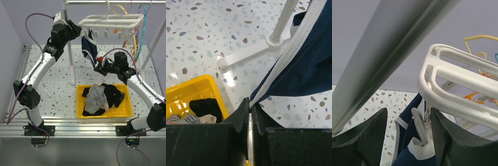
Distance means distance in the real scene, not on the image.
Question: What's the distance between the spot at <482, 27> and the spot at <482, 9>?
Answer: I'd say 7.3 centimetres.

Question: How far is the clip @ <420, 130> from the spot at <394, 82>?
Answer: It comes to 47.3 centimetres.

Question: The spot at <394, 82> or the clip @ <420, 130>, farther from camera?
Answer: the spot at <394, 82>

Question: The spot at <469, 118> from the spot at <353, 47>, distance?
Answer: Around 38.7 centimetres.

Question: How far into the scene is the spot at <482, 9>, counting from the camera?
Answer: It's 41.1 centimetres away.

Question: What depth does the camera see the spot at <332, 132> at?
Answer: The camera is 11.6 centimetres from the spot at <332, 132>.

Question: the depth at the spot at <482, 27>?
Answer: The spot at <482, 27> sits about 47.3 centimetres away.

